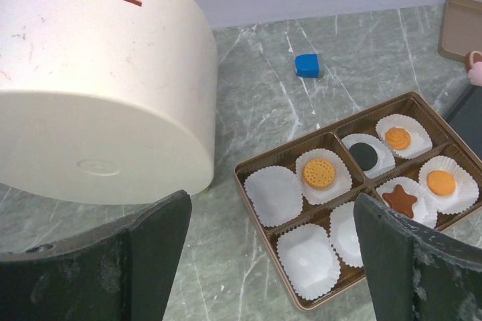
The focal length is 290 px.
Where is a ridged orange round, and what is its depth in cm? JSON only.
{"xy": [399, 138], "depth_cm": 46.5}
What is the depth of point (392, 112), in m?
0.475
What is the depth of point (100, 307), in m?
0.076
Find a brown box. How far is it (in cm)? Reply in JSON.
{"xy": [408, 105], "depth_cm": 47.1}
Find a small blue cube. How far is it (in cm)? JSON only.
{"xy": [306, 63], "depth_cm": 52.6}
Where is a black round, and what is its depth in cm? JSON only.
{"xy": [363, 153], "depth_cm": 45.2}
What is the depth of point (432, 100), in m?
0.527
